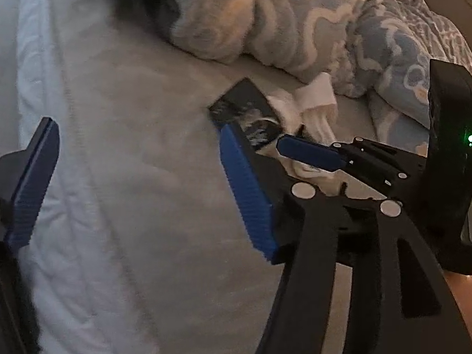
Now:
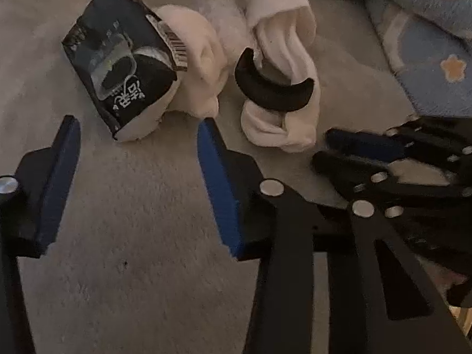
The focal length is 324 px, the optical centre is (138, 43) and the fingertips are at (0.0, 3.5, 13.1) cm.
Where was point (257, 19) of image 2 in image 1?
[304, 108]
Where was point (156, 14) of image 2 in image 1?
[266, 101]
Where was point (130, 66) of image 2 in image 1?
[261, 125]
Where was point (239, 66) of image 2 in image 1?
[295, 134]
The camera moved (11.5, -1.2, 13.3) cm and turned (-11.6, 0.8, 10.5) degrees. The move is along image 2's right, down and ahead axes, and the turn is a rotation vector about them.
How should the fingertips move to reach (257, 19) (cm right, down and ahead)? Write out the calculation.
Same point in image 1: (304, 108)
Lens distortion: too large to triangulate
Estimated depth ≈ 22.9 cm
Right of the camera ≈ 8.8 cm
Down from the camera ≈ -1.8 cm
Offset = (right, down, depth) - fingertips = (8.8, -1.8, 22.9) - (0.0, 3.5, 13.1) = (8.8, -5.3, 9.8) cm
Would the fingertips close on that exact spot? no
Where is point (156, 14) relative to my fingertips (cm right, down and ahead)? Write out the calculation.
Same point in image 1: (266, 101)
Lens distortion: too large to triangulate
Estimated depth ≈ 17.0 cm
Right of the camera = (x - centre x) * depth / focal length = (156 - 138) * 17.0 / 324 = 0.9 cm
Down from the camera = (y - centre y) * depth / focal length = (14 - 43) * 17.0 / 324 = -1.5 cm
Offset = (right, down, depth) - fingertips = (0.9, -1.5, 17.0) - (0.0, 3.5, 13.1) = (0.9, -5.0, 3.9) cm
Would the fingertips close on that exact spot? no
